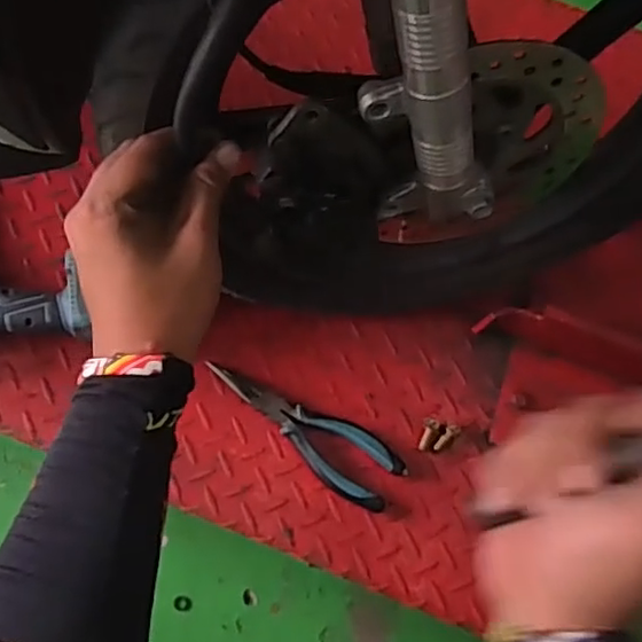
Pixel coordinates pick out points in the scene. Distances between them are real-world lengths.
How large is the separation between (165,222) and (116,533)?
148 millimetres

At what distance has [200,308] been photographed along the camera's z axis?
0.366m

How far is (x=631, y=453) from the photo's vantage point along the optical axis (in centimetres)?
34.4

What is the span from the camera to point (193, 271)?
1.166ft

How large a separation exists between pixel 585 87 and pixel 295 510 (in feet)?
1.330

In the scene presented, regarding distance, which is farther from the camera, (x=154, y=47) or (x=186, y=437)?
(x=186, y=437)

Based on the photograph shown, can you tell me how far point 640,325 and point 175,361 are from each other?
577mm

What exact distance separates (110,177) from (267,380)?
1.138 feet

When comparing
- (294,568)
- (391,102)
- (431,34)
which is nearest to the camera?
(431,34)

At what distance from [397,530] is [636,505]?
342 millimetres

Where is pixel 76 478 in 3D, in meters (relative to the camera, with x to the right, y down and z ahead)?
(-0.115, 0.073, 0.331)

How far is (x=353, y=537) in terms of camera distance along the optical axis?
64.2 centimetres

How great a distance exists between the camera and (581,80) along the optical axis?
454 mm

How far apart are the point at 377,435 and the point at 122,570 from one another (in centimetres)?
37.5

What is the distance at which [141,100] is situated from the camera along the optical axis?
1.310ft

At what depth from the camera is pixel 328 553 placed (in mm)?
636

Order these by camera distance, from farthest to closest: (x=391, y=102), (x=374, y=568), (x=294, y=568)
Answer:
(x=294, y=568)
(x=374, y=568)
(x=391, y=102)

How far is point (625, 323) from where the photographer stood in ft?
2.564

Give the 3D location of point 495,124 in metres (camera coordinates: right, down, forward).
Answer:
(0.110, -0.127, 0.464)

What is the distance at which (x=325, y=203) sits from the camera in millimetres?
443

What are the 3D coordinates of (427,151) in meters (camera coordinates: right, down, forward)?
(0.061, -0.101, 0.427)

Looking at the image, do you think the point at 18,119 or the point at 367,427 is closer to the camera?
the point at 18,119

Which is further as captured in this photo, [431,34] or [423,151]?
[423,151]
